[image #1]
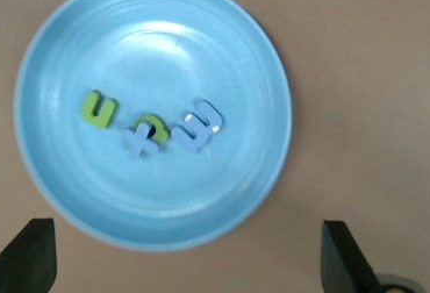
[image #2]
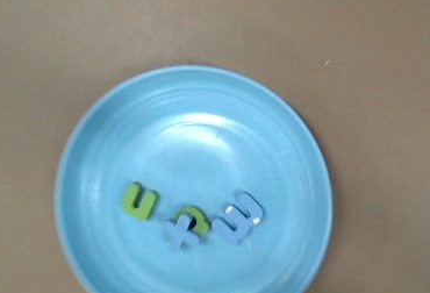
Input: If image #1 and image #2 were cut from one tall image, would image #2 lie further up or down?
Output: up
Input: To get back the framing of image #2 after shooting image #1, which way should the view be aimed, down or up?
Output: up
